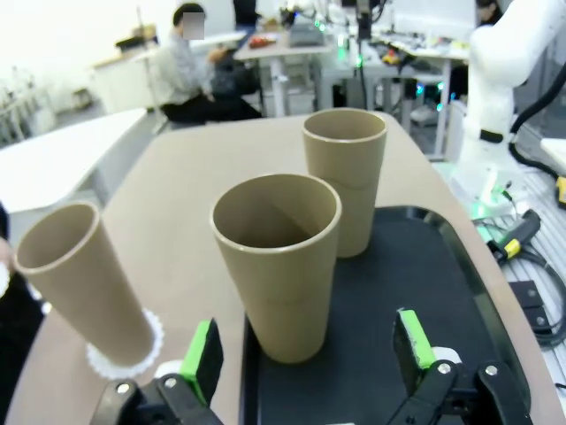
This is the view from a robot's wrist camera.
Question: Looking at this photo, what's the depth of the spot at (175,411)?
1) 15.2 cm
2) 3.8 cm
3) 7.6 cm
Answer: 3

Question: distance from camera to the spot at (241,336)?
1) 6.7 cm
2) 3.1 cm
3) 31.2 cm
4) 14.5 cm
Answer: 3

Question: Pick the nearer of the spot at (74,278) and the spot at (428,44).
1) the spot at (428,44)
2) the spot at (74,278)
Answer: 2

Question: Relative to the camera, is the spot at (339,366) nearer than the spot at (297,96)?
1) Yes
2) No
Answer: 1

